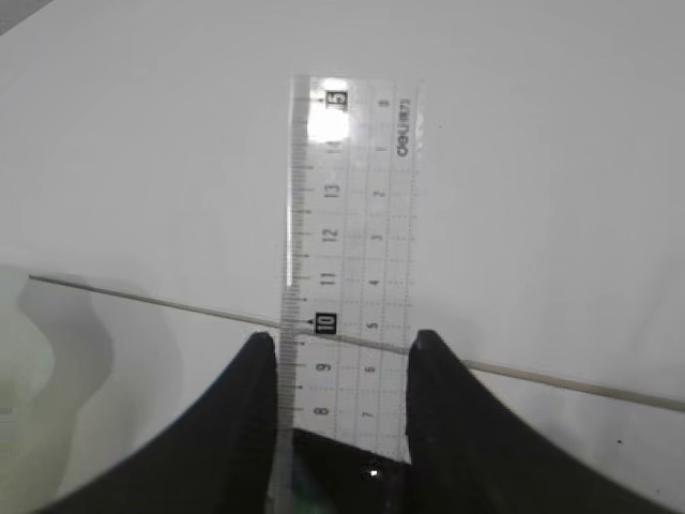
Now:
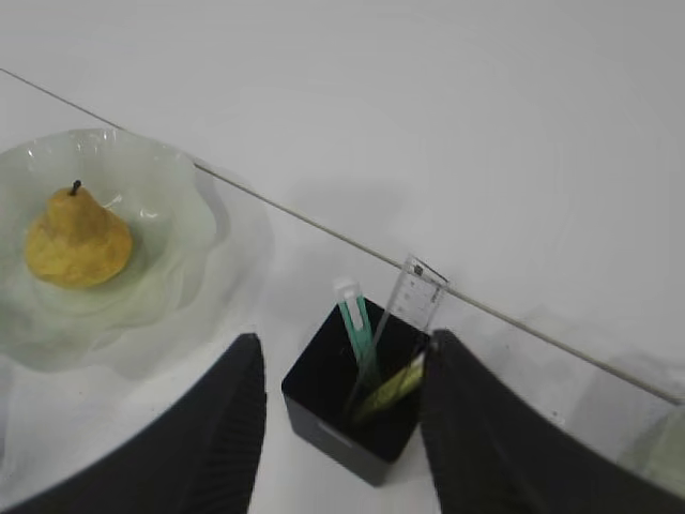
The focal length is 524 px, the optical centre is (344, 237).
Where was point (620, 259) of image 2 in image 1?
out of view
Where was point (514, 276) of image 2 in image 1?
[573, 314]
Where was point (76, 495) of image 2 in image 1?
on the gripper
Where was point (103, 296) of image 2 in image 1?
out of view
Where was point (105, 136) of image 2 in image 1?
out of view
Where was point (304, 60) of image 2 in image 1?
[209, 124]
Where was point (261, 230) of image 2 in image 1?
[161, 351]
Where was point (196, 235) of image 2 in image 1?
[32, 384]
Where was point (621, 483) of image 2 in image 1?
on the gripper
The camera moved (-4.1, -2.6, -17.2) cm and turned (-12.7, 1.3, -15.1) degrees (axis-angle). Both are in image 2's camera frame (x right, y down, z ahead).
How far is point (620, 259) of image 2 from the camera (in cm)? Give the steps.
Same point in image 1: out of view, so can't triangulate
Depth by eye ≈ 45.5 cm
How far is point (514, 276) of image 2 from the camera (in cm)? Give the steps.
Same point in image 1: (573, 314)
Lens distortion: small
With the camera's turn undone = (573, 314) rotated by (12.7, -1.3, 15.1) degrees = (543, 252)
Shift in x = 543 − 514 = 29 px
Pixels from centre = 543 − 344 = 199 px
Depth = (focal length × move right − pixels from centre × move ahead) ÷ shift = (524 × (-4.1) − 199 × (-17.2)) ÷ 29 = (-2148.4 − (-3422.8)) ÷ 29 = 1274.4 ÷ 29 = 43.9 cm
